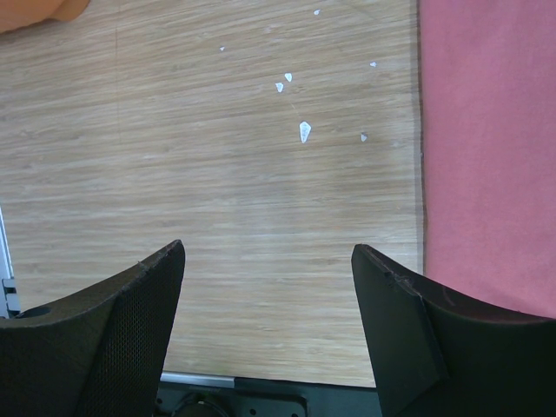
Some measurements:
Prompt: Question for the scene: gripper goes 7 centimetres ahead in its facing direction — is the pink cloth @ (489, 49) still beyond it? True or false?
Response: true

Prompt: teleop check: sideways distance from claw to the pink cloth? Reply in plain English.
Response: The off-center distance of the pink cloth from the gripper centerline is 14.9 centimetres right.

